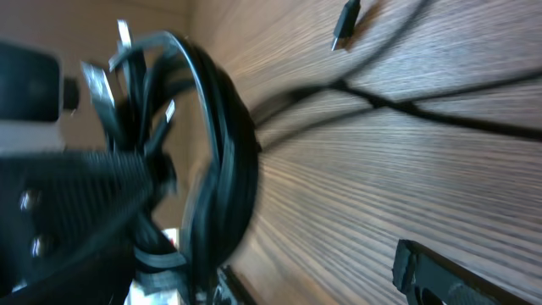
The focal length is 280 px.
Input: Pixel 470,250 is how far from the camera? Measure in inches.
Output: roughly 5.9 in
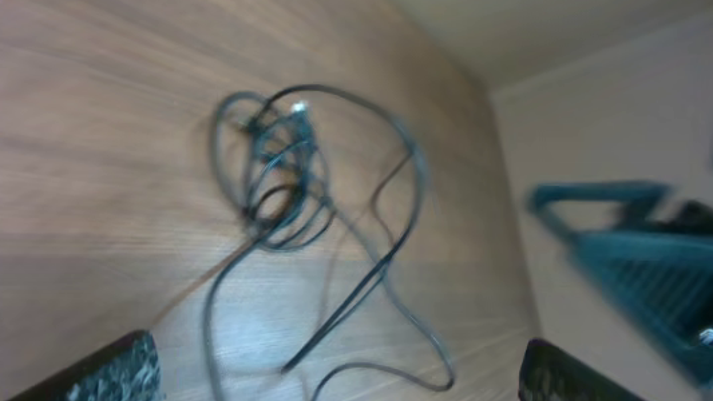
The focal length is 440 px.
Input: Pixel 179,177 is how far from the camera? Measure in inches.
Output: roughly 10.9 in
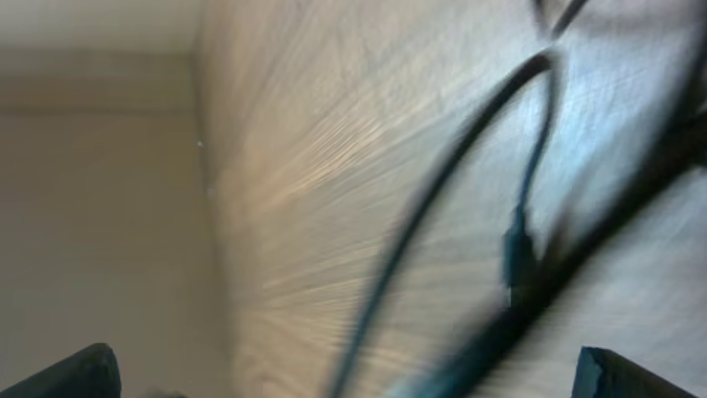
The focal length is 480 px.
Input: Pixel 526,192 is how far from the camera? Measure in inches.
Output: roughly 8.3 in
